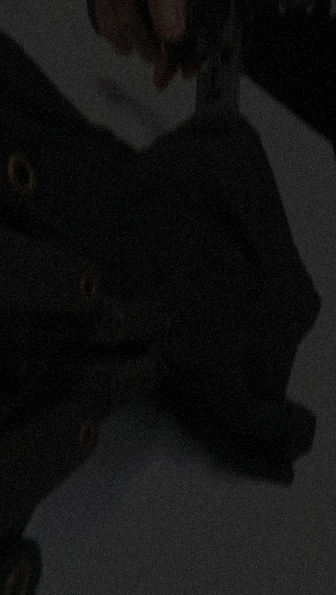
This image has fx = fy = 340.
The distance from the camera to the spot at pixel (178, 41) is 9.3 inches.
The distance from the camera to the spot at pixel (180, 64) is 9.4 inches.
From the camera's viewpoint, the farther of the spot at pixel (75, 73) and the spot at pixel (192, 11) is the spot at pixel (75, 73).
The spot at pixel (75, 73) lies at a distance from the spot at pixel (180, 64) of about 3.6 inches.
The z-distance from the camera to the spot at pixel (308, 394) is 8.1 inches.
